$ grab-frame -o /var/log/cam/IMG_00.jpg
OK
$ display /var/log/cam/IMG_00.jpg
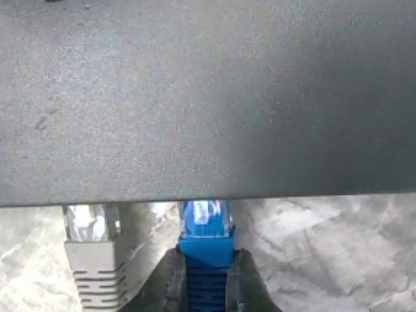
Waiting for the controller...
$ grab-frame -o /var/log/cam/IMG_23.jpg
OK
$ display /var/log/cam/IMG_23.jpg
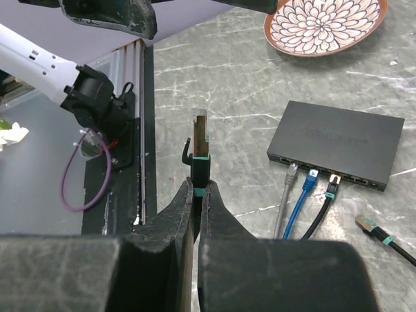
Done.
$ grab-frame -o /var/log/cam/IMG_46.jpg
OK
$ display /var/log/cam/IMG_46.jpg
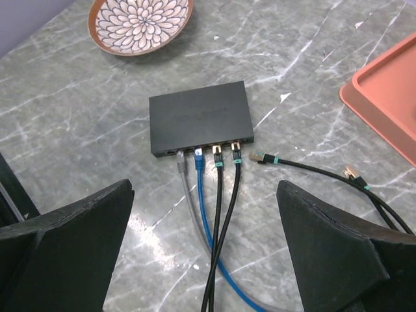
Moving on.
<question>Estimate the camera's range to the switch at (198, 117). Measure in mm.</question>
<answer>401 mm</answer>
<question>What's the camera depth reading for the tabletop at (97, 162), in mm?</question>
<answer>426 mm</answer>
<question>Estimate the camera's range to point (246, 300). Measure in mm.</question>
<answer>322 mm</answer>
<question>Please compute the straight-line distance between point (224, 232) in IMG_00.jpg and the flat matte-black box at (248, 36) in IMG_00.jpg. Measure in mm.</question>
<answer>47 mm</answer>
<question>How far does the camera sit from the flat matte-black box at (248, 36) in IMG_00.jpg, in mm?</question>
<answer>116 mm</answer>
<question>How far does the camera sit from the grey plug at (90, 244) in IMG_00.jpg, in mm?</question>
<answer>144 mm</answer>
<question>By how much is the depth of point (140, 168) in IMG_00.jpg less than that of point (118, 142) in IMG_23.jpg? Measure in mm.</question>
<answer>432 mm</answer>
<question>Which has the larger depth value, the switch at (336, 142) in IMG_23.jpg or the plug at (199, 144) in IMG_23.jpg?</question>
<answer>the switch</answer>
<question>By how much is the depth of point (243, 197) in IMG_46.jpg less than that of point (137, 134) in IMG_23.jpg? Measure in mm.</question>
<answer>184 mm</answer>
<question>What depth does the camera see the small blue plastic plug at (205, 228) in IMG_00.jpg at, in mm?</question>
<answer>136 mm</answer>
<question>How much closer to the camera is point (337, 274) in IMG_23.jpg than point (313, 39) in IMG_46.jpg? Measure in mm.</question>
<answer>419 mm</answer>
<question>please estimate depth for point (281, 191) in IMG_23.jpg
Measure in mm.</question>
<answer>396 mm</answer>
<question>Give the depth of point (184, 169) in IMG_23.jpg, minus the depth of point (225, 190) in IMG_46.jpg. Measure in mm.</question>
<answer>95 mm</answer>
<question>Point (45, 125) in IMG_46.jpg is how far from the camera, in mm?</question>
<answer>466 mm</answer>
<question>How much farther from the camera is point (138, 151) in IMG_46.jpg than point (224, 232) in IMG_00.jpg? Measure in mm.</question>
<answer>287 mm</answer>
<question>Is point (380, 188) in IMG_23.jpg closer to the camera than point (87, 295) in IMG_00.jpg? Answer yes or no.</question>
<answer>no</answer>
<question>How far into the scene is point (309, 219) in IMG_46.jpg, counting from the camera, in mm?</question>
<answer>99 mm</answer>
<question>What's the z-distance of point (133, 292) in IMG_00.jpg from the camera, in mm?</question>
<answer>156 mm</answer>
